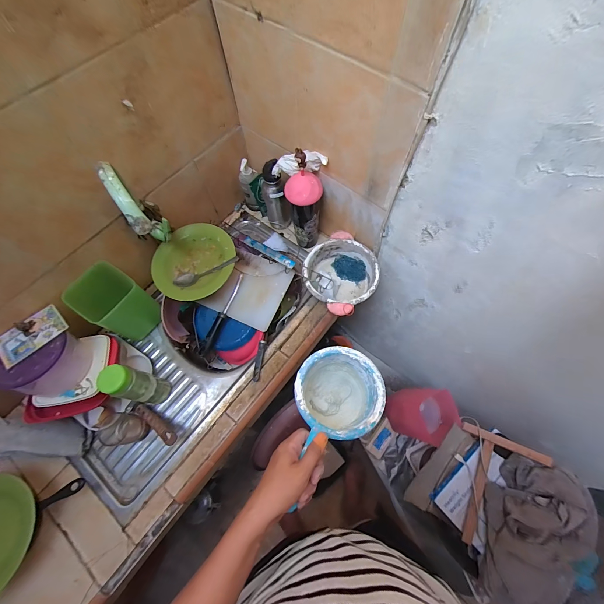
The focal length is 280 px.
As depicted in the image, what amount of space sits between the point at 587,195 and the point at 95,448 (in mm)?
1149

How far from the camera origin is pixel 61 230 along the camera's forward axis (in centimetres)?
63.4

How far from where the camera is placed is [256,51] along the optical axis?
1.884 feet

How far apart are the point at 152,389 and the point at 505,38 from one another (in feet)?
2.999

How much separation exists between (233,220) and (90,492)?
856 mm

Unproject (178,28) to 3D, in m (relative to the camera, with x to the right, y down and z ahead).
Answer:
(-0.237, -0.524, 0.539)

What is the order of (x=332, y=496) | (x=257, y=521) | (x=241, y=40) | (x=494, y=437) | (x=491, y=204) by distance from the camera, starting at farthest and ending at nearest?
(x=332, y=496) > (x=494, y=437) > (x=241, y=40) > (x=491, y=204) > (x=257, y=521)

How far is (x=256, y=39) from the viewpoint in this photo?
55.1 cm

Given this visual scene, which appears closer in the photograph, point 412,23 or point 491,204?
point 412,23

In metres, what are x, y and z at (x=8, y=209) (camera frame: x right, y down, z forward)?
(-0.506, -0.160, 0.487)

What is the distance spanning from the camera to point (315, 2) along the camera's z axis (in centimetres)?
43.3

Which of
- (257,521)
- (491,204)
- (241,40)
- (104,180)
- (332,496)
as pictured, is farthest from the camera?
(332,496)

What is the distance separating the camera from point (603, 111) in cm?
32.0

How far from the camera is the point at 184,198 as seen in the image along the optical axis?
75.1 cm

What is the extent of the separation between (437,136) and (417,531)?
1048mm

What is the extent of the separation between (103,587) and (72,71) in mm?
1023

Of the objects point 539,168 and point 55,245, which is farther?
point 55,245

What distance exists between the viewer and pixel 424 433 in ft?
2.730

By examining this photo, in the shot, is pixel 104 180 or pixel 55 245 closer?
pixel 104 180

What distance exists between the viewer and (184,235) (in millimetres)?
777

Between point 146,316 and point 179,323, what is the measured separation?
4.02 inches

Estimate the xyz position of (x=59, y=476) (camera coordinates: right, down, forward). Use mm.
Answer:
(-637, 458, 741)

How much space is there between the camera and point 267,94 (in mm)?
643
